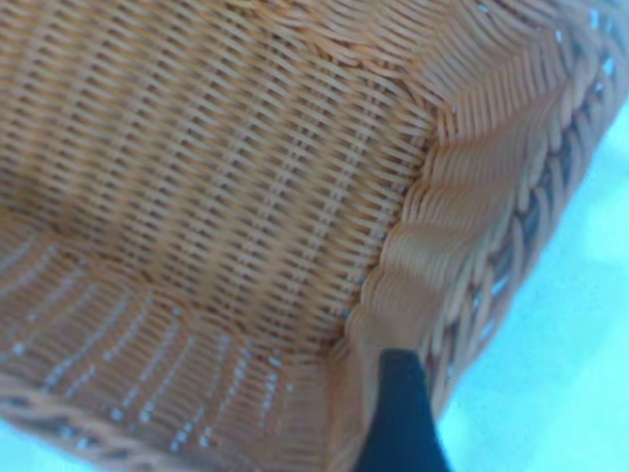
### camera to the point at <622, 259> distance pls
about 0.256 meters

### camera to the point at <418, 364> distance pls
about 0.116 meters

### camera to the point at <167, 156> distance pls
about 0.257 meters

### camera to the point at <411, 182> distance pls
about 0.249 meters

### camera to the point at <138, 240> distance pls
about 0.262 meters

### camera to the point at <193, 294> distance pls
about 0.262 meters

